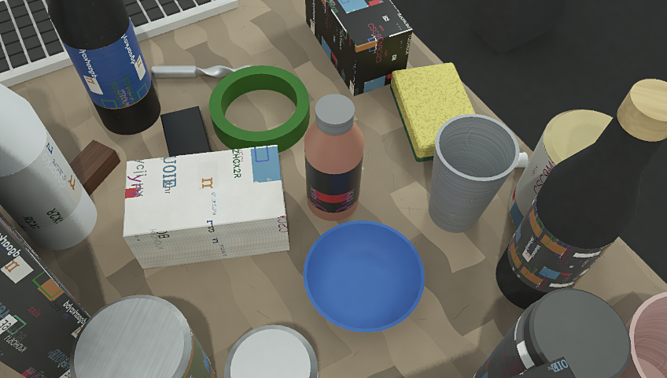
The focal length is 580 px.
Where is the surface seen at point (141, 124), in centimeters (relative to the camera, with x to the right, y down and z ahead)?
(-19.2, -6.4, 57.8)

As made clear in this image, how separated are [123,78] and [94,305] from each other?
0.661 ft

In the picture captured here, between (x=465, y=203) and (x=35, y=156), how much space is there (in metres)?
0.331

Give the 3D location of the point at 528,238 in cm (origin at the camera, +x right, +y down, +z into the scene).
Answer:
(14.3, 3.6, 42.5)

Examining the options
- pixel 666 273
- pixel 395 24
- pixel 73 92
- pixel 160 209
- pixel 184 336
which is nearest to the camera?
pixel 184 336

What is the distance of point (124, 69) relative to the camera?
518mm

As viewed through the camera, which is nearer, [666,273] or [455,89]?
[455,89]

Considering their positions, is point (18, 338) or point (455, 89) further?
point (455, 89)

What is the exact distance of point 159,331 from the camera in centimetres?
36.1

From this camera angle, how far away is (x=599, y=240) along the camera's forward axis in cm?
38.1

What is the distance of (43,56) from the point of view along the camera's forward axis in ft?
2.028

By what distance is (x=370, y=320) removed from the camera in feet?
1.548

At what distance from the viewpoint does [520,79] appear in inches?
69.41

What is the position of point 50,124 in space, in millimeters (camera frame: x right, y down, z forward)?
(-287, -65, 589)

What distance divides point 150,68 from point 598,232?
0.467 meters

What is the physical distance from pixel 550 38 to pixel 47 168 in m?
1.754

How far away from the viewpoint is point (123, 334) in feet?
1.181

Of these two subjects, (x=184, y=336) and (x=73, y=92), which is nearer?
(x=184, y=336)

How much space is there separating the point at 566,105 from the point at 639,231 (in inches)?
17.01

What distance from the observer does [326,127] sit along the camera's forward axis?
1.430 ft

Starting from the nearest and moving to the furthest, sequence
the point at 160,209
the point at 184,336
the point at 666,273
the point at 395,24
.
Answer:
1. the point at 184,336
2. the point at 160,209
3. the point at 395,24
4. the point at 666,273

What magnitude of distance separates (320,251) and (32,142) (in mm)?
237

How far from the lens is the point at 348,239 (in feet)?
1.673
